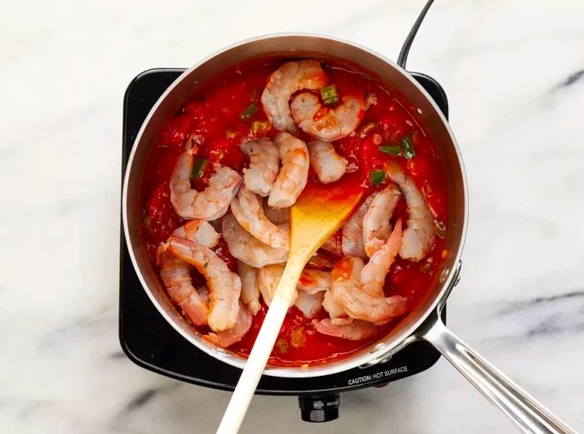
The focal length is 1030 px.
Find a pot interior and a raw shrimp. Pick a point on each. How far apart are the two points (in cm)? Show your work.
Pot interior: pixel (290, 52), depth ≈ 70.8 cm
Raw shrimp: pixel (182, 271), depth ≈ 70.0 cm
Offset across the image ≈ 16.7 cm
Depth offset = 70.8 - 70.0 = 0.8 cm
Distance = √(offset across the image² + depth offset²) = √(16.7² + 0.8²) = 16.7 cm
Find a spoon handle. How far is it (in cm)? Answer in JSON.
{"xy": [262, 348], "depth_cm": 64.8}
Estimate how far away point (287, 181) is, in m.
0.691
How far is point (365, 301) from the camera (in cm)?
68.4
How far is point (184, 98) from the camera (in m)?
0.709
